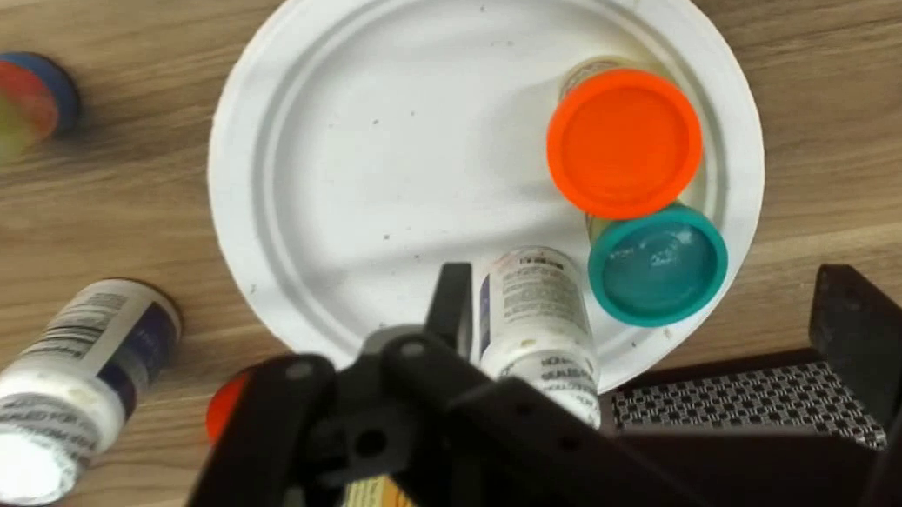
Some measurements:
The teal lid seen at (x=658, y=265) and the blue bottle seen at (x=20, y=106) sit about 23 cm from each other.
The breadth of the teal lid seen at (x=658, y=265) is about 5 cm.
